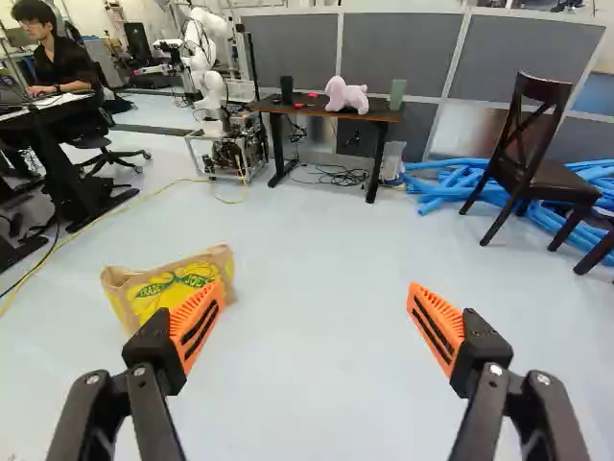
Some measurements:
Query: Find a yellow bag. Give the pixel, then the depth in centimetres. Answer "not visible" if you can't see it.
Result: x=158, y=291, 95 cm
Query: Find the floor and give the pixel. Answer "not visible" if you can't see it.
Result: x=318, y=384
